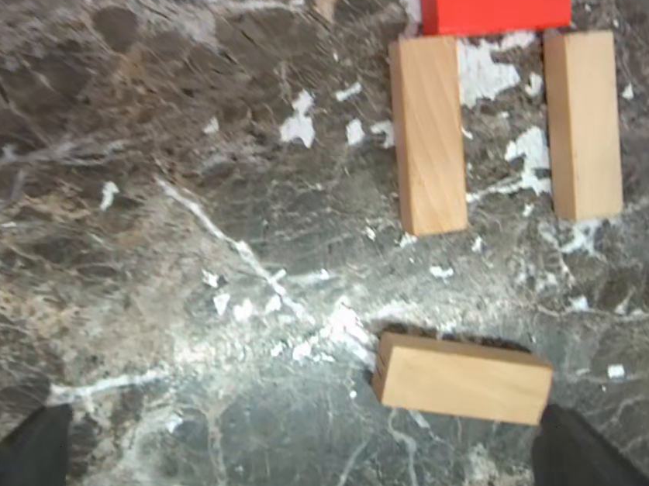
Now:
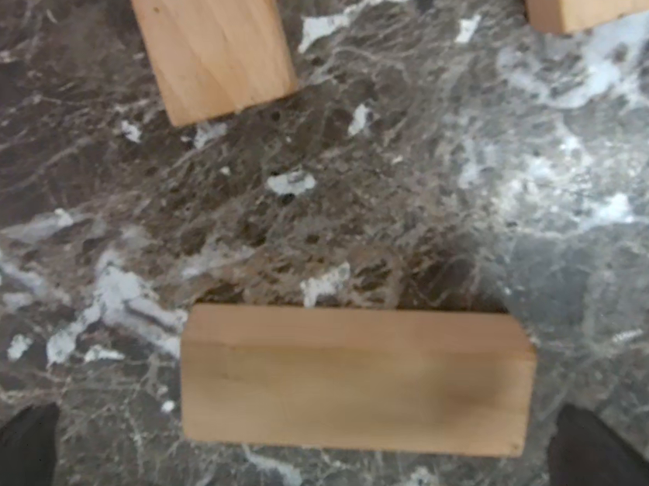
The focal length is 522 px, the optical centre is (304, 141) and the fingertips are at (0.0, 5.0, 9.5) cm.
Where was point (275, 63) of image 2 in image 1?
[462, 215]
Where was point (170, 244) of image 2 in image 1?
[376, 296]
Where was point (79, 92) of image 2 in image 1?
[350, 210]
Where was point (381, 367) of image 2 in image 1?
[487, 370]
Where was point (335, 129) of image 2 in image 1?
[466, 247]
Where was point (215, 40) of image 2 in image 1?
[440, 200]
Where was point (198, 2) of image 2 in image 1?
[437, 183]
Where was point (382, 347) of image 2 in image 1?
[488, 360]
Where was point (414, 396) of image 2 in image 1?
[498, 387]
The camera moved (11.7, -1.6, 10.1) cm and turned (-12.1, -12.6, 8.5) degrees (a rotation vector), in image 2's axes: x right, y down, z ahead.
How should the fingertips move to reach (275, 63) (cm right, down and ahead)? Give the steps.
Match in image 1: (462, 215)
Lens distortion: small
With the camera's turn undone = (462, 215) rotated by (12.1, 12.6, -8.5) degrees = (600, 70)
Parallax in x = 600 - 275 = 325 px
Pixels from centre = 600 - 304 = 296 px
Depth = (focal length × move right - pixels from centre × move ahead) / parallax = (522 × 11.7 - 296 × 10.1) / 325 = (6107.4 - 2989.6) / 325 = 3117.8 / 325 = 9.6 cm
Right of the camera = (x - centre x) × depth / focal length = (275 - 304) × 9.6 / 522 = -0.5 cm
Down from the camera = (y - centre y) × depth / focal length = (63 - 141) × 9.6 / 522 = -1.4 cm
From the fingertips = (right, down, depth) - fingertips = (-0.5, -1.4, 9.6) - (0.0, 5.0, 9.5) = (-0.5, -6.4, 0.1) cm
If I closed now, would that point be between the fingertips? no
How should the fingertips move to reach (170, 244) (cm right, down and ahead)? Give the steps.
Match in image 1: (376, 296)
Lens distortion: small
With the camera's turn undone = (376, 296) rotated by (12.1, 12.6, -8.5) degrees = (508, 166)
Parallax in x = 508 - 170 = 338 px
Pixels from centre = 508 - 304 = 204 px
Depth = (focal length × move right - pixels from centre × move ahead) / parallax = (522 × 11.7 - 204 × 10.1) / 338 = (6107.4 - 2060.4) / 338 = 4047 / 338 = 12.0 cm
Right of the camera ≈ -3.1 cm
Down from the camera ≈ 2.2 cm
From the fingertips = (right, down, depth) - fingertips = (-3.1, 2.2, 12.0) - (0.0, 5.0, 9.5) = (-3.1, -2.8, 2.5) cm
If I closed now, would that point be between the fingertips? no
